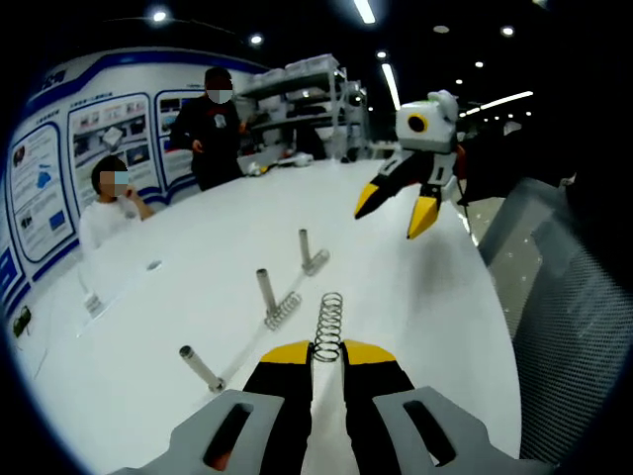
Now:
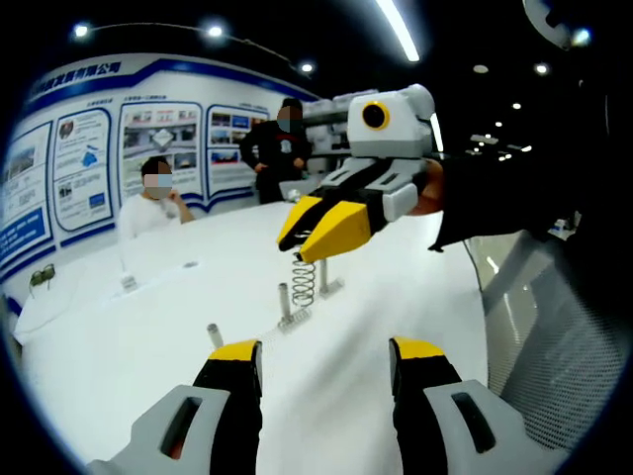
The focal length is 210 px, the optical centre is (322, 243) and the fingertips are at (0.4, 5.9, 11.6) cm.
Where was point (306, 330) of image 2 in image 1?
[299, 321]
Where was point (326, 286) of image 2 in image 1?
[310, 262]
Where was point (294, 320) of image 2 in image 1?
[282, 311]
